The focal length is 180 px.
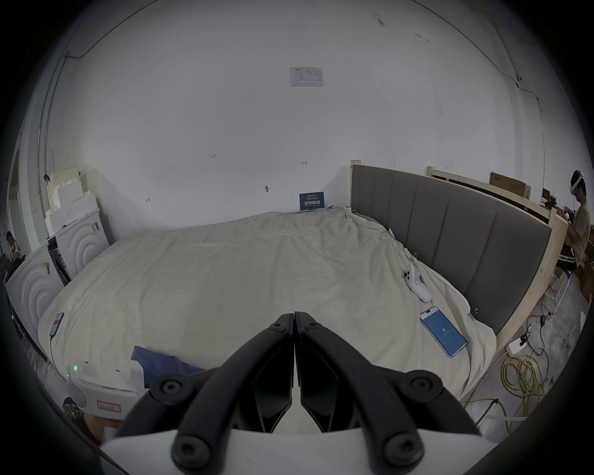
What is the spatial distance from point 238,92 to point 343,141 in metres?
0.807

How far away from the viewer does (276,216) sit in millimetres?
1146

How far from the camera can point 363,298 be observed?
0.446 m

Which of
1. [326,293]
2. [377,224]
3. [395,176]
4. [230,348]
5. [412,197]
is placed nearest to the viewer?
[230,348]

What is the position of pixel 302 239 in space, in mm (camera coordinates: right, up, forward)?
(21, -9, 776)

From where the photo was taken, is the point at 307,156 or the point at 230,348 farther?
the point at 307,156

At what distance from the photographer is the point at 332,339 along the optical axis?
0.237ft

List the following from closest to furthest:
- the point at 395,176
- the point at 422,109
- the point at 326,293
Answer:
the point at 326,293
the point at 395,176
the point at 422,109

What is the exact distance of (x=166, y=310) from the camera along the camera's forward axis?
0.426 m

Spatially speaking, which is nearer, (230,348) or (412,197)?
(230,348)

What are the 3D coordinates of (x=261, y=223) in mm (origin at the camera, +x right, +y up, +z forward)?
(-216, 89, 1044)

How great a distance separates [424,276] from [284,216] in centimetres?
87.5

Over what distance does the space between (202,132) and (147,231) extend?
93.8cm

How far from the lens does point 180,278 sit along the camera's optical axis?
571 mm

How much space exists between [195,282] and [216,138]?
0.940 meters

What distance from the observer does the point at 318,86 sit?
901 millimetres

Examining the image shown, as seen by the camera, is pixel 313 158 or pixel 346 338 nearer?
pixel 346 338

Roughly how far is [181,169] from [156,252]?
2.023 feet

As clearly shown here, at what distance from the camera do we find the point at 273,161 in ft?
3.615

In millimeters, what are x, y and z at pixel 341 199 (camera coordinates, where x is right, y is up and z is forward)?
(334, 288, 1279)

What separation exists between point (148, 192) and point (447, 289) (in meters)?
1.790

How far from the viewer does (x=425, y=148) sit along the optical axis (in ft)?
3.809

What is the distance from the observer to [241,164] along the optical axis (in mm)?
1079
